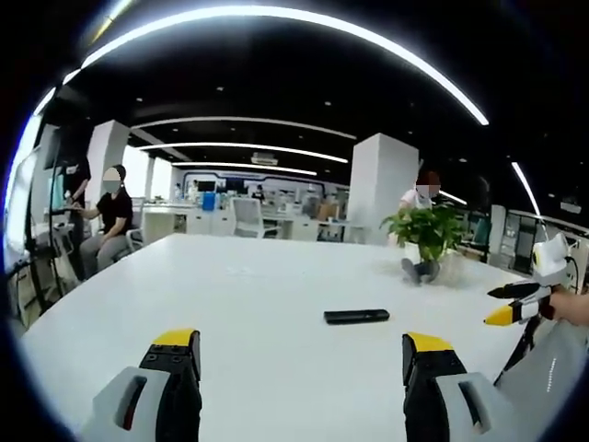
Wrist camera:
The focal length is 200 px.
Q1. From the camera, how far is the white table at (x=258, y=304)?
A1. ~40.6 cm

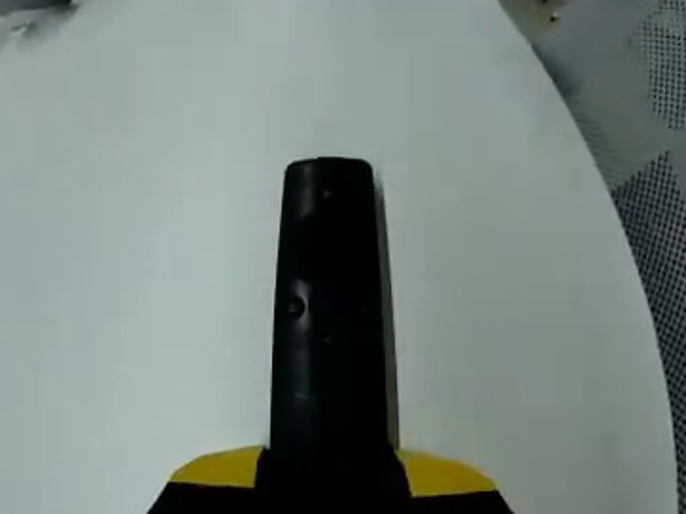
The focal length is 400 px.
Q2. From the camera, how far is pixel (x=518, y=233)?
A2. ~16.4 cm

